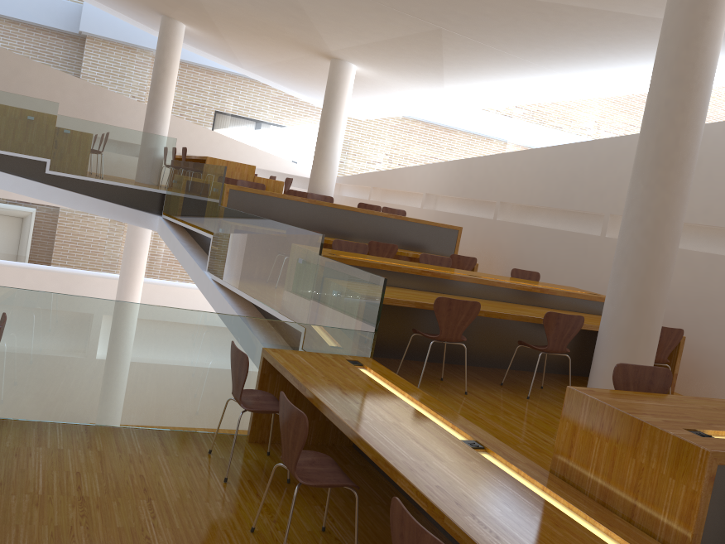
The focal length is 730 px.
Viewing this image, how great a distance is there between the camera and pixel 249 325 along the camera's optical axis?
466cm

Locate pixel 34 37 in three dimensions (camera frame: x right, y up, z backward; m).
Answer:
(-6.19, 4.42, -13.74)

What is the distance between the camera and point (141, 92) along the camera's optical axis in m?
14.6

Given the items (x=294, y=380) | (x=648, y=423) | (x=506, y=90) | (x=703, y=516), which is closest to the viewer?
(x=703, y=516)

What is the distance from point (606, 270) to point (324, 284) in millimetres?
3916

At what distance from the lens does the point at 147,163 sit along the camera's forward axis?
1040 centimetres

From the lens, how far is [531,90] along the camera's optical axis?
10.1m

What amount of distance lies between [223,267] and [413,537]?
601 cm

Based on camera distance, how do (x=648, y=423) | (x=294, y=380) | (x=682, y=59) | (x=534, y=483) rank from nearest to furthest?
(x=648, y=423), (x=534, y=483), (x=294, y=380), (x=682, y=59)

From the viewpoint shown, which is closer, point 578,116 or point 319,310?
point 319,310

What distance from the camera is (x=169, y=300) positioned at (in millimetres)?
15265

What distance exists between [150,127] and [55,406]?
9315 mm

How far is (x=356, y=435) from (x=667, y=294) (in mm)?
3153

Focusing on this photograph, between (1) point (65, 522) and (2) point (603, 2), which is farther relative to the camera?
(2) point (603, 2)

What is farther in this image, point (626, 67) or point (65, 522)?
point (626, 67)

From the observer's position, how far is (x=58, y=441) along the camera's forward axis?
4.10 m

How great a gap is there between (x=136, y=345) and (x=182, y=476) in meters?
0.92

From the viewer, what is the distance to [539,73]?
916cm

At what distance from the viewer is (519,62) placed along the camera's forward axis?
8.91 metres

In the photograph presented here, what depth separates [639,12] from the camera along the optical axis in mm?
6406

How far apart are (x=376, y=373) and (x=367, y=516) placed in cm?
92

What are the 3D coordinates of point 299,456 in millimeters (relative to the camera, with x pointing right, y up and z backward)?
(-269, -783, -3130)

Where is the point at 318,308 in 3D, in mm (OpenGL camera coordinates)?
(-347, -285, -5760)
